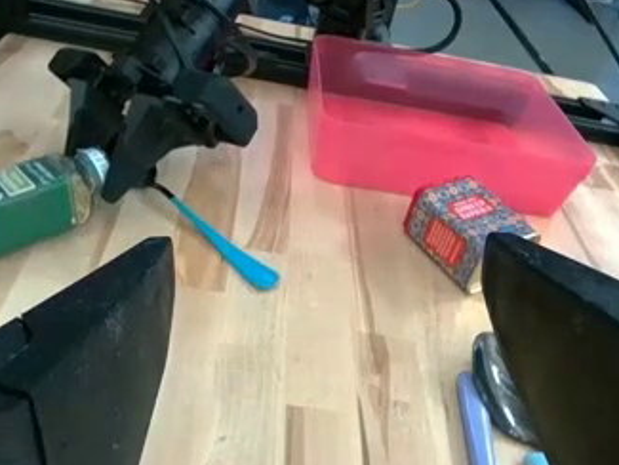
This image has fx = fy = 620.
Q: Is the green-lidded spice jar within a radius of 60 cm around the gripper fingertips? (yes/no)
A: yes
